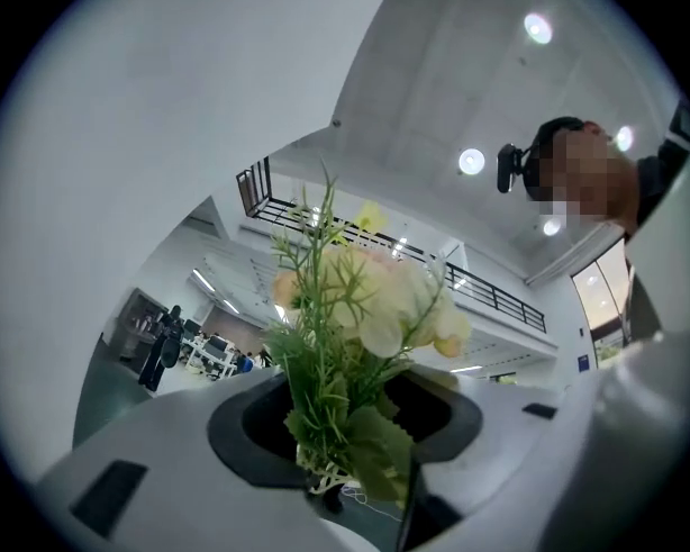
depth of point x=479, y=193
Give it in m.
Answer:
Point x=479, y=193 sits about 3.480m away.
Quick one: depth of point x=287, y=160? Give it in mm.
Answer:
Approximately 3966mm.
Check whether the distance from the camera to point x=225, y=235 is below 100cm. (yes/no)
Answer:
No.
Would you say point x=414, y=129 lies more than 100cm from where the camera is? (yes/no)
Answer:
Yes.
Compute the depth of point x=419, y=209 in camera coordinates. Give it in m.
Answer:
3.779m from the camera.
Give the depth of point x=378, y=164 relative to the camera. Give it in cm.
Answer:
414.4cm.
